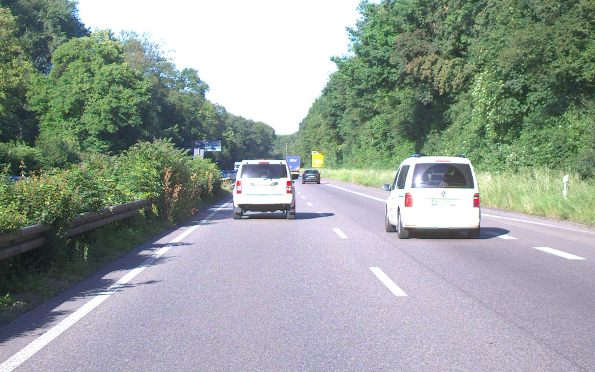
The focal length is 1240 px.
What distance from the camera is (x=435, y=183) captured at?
25.2 metres

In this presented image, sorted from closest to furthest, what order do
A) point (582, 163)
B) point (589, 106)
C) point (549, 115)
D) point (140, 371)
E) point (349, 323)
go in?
point (140, 371) → point (349, 323) → point (582, 163) → point (589, 106) → point (549, 115)

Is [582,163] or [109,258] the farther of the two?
[582,163]

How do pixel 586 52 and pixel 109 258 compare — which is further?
pixel 586 52

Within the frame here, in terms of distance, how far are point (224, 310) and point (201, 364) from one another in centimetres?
361

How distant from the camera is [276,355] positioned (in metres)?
10.1

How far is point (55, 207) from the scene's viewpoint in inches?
650

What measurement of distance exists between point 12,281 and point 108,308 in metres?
1.68

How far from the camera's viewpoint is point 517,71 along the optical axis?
176ft

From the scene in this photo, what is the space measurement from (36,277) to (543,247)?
11.6m

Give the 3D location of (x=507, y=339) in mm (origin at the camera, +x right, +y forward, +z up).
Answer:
(1886, 11097, -1365)

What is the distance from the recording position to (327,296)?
1459cm

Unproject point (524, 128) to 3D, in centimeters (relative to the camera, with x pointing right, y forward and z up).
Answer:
(1040, 5665, 263)

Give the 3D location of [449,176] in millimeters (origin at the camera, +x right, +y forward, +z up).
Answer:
(3102, 25273, 203)

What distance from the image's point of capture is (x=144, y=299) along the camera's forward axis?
46.9ft

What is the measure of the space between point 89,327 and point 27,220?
3.20m

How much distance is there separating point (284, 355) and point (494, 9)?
5721cm

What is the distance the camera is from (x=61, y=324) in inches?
468

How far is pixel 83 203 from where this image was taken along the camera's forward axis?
1737 cm

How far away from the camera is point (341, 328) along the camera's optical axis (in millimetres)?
11779

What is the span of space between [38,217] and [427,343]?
7.07 meters

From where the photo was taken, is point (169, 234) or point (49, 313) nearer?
point (49, 313)

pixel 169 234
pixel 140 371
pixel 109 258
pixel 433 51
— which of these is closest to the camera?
pixel 140 371
